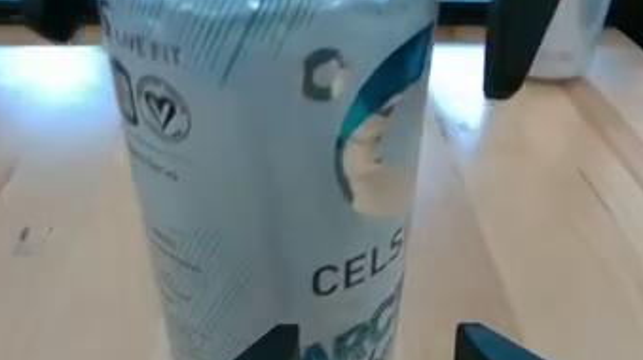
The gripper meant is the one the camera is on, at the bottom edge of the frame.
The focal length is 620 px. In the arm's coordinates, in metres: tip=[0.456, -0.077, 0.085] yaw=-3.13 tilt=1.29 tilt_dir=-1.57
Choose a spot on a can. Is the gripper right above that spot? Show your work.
Can: at (277, 179)
Where the gripper would land: below the picture
Gap right in the picture ~ -0.017 m
Gap up in the picture ~ 0.007 m
Picture right, in the arm's axes = (cos(yaw), sin(yaw)) = (cos(-3.13), sin(-3.13)) = (-1.000, -0.012)
Picture up, in the arm's axes = (-sin(yaw), cos(yaw)) = (0.012, -1.000)
Move = gap right * picture right + gap up * picture up = -0.017 * (-1.000, -0.012) + 0.007 * (0.012, -1.000) = (0.017, -0.007) m
Goal = tip + move = (0.456, -0.077) + (0.017, -0.007) = (0.473, -0.084) m
Distance to move = sqrt(0.017**2 + (-0.007)**2) = 0.018 m
Lined up (within 0.02 m)? 0.018 < 0.02, so yes
